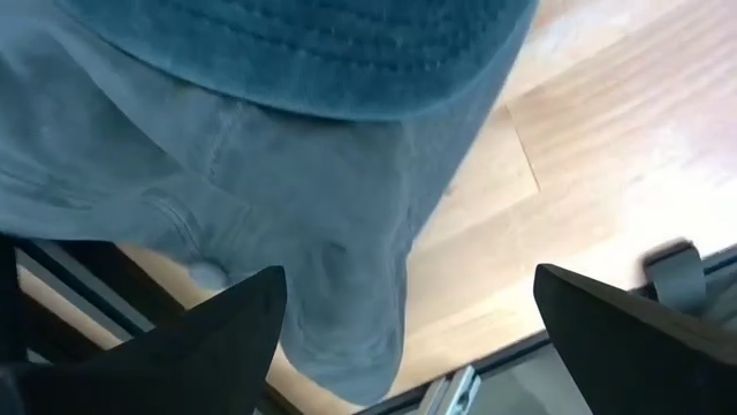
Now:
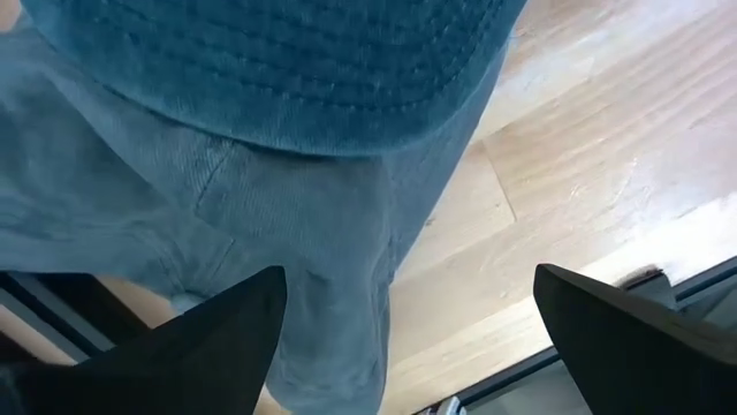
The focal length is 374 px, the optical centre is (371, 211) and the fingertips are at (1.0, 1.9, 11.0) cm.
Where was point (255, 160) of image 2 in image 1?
[269, 124]
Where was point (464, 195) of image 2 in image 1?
[486, 163]
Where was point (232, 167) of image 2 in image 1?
[245, 131]
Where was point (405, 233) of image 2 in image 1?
[425, 203]
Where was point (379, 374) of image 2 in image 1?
[397, 343]
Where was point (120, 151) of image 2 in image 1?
[130, 114]
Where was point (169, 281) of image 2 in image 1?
[187, 250]
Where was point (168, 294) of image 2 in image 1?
[186, 262]
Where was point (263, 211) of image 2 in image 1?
[278, 178]
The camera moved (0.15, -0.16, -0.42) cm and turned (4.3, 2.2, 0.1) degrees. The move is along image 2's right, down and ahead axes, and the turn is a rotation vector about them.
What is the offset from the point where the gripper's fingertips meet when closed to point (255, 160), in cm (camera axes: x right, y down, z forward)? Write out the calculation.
Match in image 1: (269, 124)
Lens distortion: small
With the camera's turn undone = (269, 124) rotated by (-4.3, -2.2, -0.1) degrees = (255, 153)
Shift in y = 153 - 160 = -7 px, too small to triangulate
Estimated depth ≈ 9.6 cm
Right of the camera = (x - centre x) · depth / focal length = (255 - 371) · 9.6 / 374 = -3.0 cm
Down from the camera = (y - centre y) · depth / focal length = (160 - 211) · 9.6 / 374 = -1.3 cm
From the fingertips = (right, down, depth) - fingertips = (-3.0, -1.3, 9.6) - (1.0, 1.9, 11.0) = (-4.0, -3.2, -1.4) cm
Between the fingers? no
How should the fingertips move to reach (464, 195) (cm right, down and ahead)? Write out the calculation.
Match in image 1: (486, 163)
Lens distortion: small
With the camera's turn undone = (486, 163) rotated by (-4.3, -2.2, -0.1) degrees = (470, 191)
Shift in x = 470 - 464 = 6 px, too small to triangulate
Estimated depth ≈ 17.7 cm
Right of the camera = (x - centre x) · depth / focal length = (464 - 371) · 17.7 / 374 = 4.4 cm
Down from the camera = (y - centre y) · depth / focal length = (195 - 211) · 17.7 / 374 = -0.8 cm
From the fingertips = (right, down, depth) - fingertips = (4.4, -0.8, 17.7) - (1.0, 1.9, 11.0) = (3.4, -2.7, 6.7) cm
Between the fingers? no
